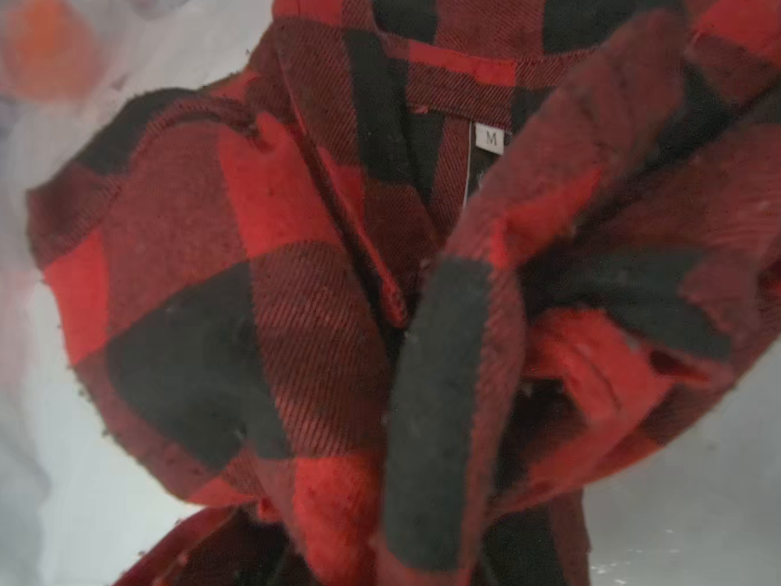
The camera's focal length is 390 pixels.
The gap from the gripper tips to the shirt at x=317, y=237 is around 6 centimeters.
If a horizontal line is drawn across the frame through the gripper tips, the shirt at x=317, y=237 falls above it.
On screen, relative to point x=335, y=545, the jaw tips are higher.
